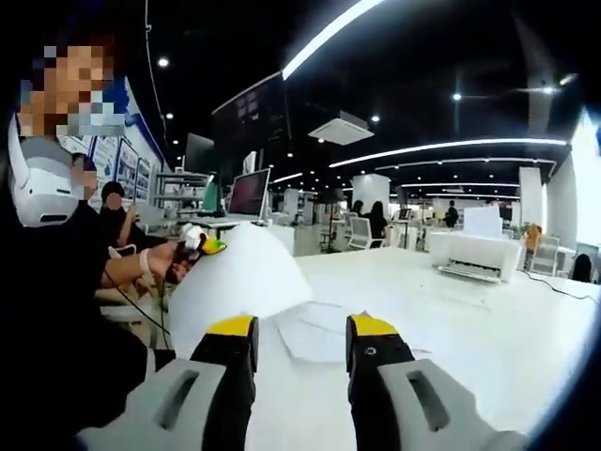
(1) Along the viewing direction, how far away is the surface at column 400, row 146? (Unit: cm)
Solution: Looking through the camera, the surface at column 400, row 146 is about 401.1 centimeters away.
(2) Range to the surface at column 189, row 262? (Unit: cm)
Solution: Along the camera's viewing axis, the surface at column 189, row 262 is 37.4 centimeters out.
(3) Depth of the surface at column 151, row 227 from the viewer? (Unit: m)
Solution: The surface at column 151, row 227 sits 2.868 meters from the camera.
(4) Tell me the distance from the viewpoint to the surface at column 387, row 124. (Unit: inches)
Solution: The distance from the camera to the surface at column 387, row 124 is 126.1 inches.
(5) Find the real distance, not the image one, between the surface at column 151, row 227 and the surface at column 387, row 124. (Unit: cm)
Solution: The real-world distance between the surface at column 151, row 227 and the surface at column 387, row 124 is approximately 482.5 centimeters.
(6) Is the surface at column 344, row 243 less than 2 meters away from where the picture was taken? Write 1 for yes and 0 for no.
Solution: 0
